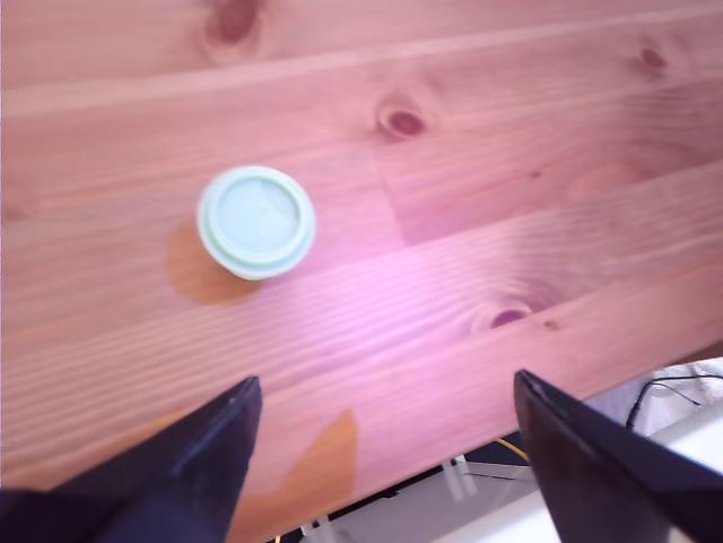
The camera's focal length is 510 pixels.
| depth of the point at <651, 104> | 27.8cm. |
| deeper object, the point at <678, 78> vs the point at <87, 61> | The point at <678, 78>. |
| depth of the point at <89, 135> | 19.6cm. |
